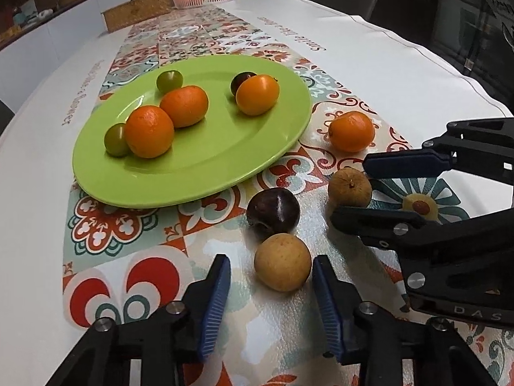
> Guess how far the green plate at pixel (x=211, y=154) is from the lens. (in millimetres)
~178 mm
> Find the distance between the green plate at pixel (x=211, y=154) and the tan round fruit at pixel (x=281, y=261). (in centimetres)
~10.3 cm
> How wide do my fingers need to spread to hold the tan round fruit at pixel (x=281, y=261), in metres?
~0.027 m
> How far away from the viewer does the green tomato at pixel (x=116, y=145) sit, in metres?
~0.168 m
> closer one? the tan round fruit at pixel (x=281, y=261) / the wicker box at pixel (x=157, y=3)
the tan round fruit
